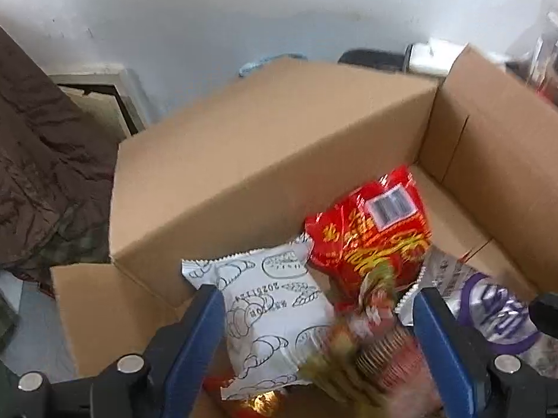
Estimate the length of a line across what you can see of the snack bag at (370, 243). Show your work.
True span ≈ 8.1 cm
Edges: (320, 269), (424, 216)
Span in pixels = √((424 - 320)² + (269 - 216)²) = 117 px
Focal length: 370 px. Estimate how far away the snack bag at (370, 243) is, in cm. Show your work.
Distance from the camera = focal length × true span / span in pixels = 370 × 8.1 / 117 = 25.6 cm
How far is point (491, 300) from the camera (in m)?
0.163
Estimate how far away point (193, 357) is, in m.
0.084
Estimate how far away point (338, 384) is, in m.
0.152
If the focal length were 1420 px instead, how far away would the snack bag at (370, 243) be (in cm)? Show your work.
Distance from the camera = focal length × true span / span in pixels = 1420 × 8.1 / 117 = 98.3 cm
